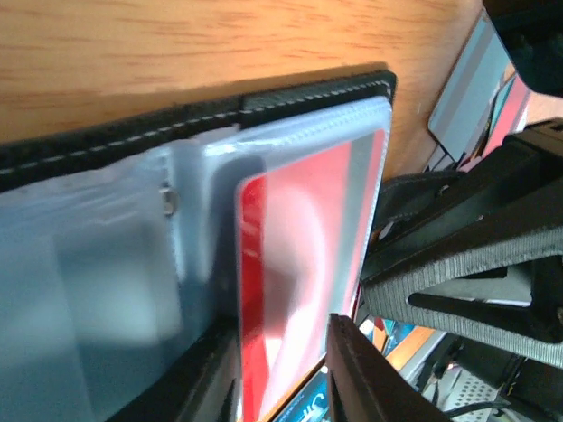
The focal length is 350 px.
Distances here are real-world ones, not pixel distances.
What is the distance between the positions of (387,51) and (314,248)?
0.060 metres

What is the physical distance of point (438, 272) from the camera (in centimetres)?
11.7

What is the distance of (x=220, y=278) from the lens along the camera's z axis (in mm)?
80

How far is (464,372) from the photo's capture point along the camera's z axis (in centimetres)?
48.3

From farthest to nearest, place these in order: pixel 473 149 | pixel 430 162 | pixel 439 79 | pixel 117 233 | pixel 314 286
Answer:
pixel 473 149 > pixel 430 162 > pixel 439 79 > pixel 314 286 > pixel 117 233

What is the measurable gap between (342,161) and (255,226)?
3.1 cm

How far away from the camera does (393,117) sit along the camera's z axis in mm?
119

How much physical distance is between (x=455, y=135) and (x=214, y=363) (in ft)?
0.484

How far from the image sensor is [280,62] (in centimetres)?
7.4

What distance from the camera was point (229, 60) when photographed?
6.6cm

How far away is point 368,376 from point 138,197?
5.0 cm

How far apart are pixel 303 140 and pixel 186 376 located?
0.172ft

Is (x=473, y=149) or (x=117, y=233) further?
(x=473, y=149)

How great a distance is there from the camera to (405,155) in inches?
5.43

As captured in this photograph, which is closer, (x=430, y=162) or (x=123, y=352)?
(x=123, y=352)

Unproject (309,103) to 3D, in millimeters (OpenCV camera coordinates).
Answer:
(6, -25, 81)

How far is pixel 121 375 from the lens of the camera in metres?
0.070

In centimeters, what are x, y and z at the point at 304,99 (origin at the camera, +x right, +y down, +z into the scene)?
(0.5, -2.5, 7.9)

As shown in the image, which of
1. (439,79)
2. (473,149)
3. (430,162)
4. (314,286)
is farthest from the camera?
(473,149)

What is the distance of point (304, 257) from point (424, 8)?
0.268 feet

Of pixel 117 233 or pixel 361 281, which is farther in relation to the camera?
pixel 361 281

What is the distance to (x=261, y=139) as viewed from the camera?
0.232 ft

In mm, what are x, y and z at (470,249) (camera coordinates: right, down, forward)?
(59, 12, 110)
